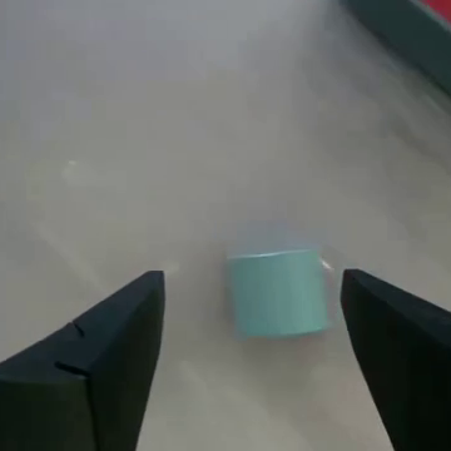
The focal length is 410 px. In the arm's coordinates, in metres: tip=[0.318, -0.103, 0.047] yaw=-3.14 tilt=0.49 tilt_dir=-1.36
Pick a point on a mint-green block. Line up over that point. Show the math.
Mint-green block: at (278, 277)
Where the gripper would land: (264, 284)
Error right in the image ≈ 0.005 m
Error up in the image ≈ 0.003 m
Image right, in the arm's axes = (cos(yaw), sin(yaw)) = (cos(-3.14), sin(-3.14)) = (-1.000, -0.002)
Image up, in the arm's axes = (-sin(yaw), cos(yaw)) = (0.002, -1.000)
Move = error right · image right + error up · image up = 0.005 · (-1.000, -0.002) + 0.003 · (0.002, -1.000) = (-0.005, -0.003) m
Target = tip + move = (0.318, -0.103) + (-0.005, -0.003) = (0.313, -0.106) m
Length of the move = √((-0.005)² + (-0.003)²) = 0.006 m
Lined up before moving (within 0.02 m)? 0.006 < 0.02, so yes
